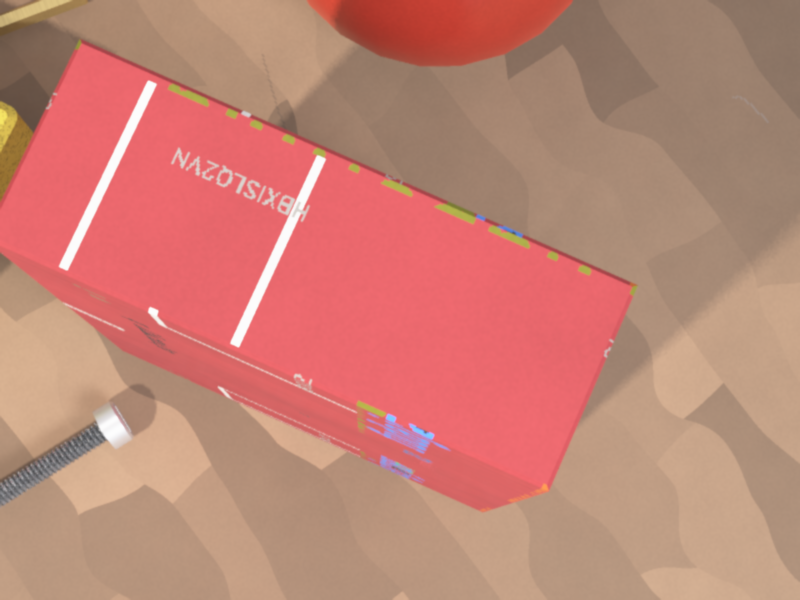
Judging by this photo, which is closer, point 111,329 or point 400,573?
point 111,329

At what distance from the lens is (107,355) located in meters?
0.470

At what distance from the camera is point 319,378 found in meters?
0.296

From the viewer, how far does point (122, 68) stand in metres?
0.302

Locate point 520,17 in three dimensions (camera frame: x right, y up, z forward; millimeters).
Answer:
(29, 67, 431)

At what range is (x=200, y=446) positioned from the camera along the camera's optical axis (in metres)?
0.467

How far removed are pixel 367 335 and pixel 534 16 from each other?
0.160 m

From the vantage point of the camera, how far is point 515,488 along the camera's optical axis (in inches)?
12.71

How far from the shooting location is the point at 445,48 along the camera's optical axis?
17.14 inches

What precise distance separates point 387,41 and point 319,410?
120mm

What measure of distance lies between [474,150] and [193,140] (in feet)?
0.612

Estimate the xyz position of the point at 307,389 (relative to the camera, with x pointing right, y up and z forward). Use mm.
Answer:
(-16, -15, 310)

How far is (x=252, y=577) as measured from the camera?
0.463m

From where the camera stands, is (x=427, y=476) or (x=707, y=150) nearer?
(x=427, y=476)

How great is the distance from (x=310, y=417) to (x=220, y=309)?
0.095 metres

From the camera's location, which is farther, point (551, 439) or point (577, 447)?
point (577, 447)

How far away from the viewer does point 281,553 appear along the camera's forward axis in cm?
46.4
